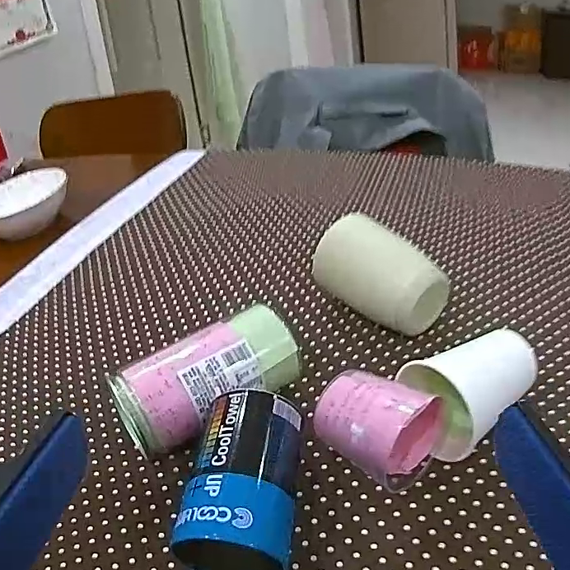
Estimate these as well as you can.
The real width of the white cup near (373, 269) is roughly 7.2 cm.
The true length of the white cup near (373, 269), not its pixel size, is 12.1 cm.
From where the picture was taken, the white cup near (373, 269) is about 41.5 cm away.
